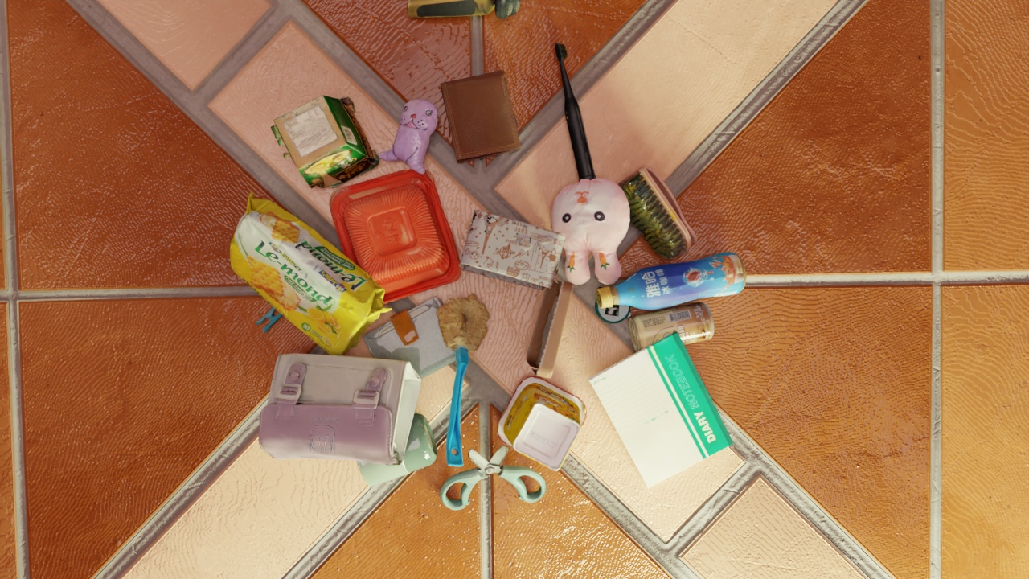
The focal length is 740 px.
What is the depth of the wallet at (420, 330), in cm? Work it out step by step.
Edge pixels: (364, 340), (441, 301)
Actual size ≈ 13.0 cm
Size in pixels = √((441 - 364)² + (340 - 301)²) = 86 px
Distance = focal length · actual size / size in pixels = 740 · 13.0 / 86 = 111.9 cm
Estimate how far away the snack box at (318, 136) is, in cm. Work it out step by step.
Edge pixels: (306, 103), (344, 182)
Actual size ≈ 12.5 cm
Size in pixels = √((344 - 306)² + (182 - 103)²) = 88 px
Distance = focal length · actual size / size in pixels = 740 · 12.5 / 88 = 105.1 cm
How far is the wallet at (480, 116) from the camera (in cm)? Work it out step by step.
Edge pixels: (472, 76), (489, 156)
Actual size ≈ 12.2 cm
Size in pixels = √((489 - 472)² + (156 - 76)²) = 82 px
Distance = focal length · actual size / size in pixels = 740 · 12.2 / 82 = 110.1 cm
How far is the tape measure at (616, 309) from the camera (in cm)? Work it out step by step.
Edge pixels: (612, 286), (612, 323)
Actual size ≈ 5.7 cm
Size in pixels = 323 - 286 = 37 px
Distance = focal length · actual size / size in pixels = 740 · 5.7 / 37 = 114.0 cm
